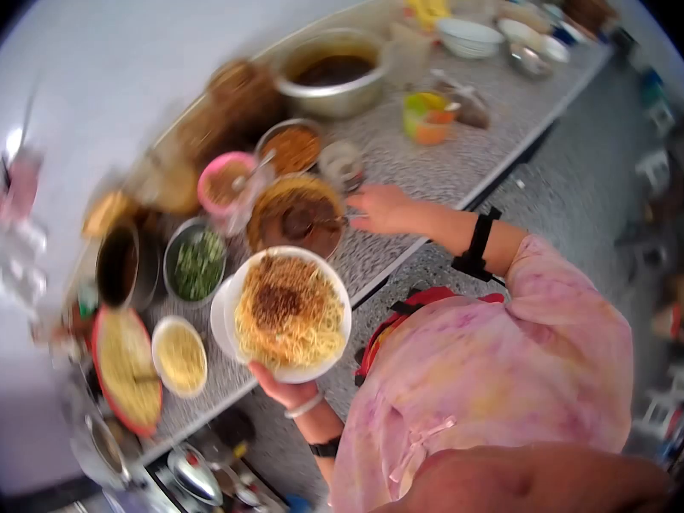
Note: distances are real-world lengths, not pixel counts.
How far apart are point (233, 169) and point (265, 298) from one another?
35.4 cm

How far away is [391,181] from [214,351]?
58.5cm

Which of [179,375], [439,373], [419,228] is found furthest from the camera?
[179,375]

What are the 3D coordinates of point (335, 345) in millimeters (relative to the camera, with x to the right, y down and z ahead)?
(-8, 122, 346)

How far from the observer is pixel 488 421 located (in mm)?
145

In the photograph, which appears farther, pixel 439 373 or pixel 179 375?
pixel 179 375

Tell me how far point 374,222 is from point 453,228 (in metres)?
0.114

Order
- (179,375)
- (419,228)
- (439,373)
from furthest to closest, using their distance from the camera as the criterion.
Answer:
(179,375)
(419,228)
(439,373)

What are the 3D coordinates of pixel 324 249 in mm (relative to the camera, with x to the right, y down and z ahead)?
(-34, -14, 522)

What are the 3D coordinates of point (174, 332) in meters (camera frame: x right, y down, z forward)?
(-0.403, 0.178, 0.523)

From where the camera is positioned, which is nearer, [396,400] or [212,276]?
[396,400]

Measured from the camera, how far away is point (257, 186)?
0.514 meters

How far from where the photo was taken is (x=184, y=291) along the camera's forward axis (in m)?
0.563

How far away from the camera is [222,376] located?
1.820ft

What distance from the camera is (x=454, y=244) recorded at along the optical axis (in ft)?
1.094

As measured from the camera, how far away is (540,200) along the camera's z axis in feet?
4.037

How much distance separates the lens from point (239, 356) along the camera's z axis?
0.361 meters

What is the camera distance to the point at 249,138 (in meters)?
0.645

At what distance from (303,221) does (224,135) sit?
11.26 inches

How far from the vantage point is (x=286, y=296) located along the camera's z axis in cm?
32.6

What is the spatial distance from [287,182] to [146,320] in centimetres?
58.3

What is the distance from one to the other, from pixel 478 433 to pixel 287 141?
646 mm
